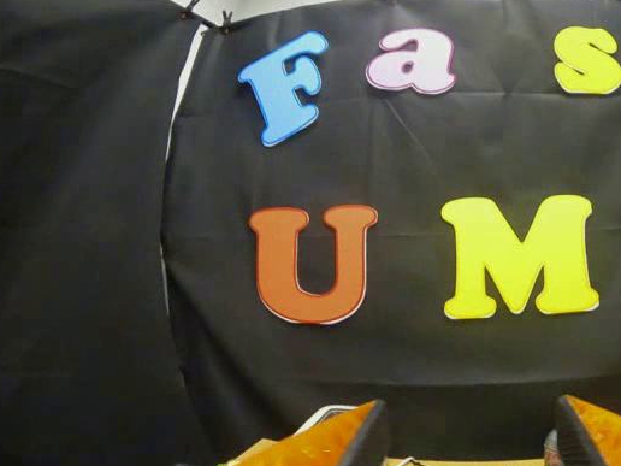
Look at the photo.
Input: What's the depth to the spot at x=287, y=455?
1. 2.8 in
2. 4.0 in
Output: 2.
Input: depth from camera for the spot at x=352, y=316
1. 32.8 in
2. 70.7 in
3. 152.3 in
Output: 1.
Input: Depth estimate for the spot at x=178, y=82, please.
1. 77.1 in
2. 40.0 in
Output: 2.
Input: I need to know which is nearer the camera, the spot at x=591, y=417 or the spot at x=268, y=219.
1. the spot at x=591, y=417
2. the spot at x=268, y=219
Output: 1.
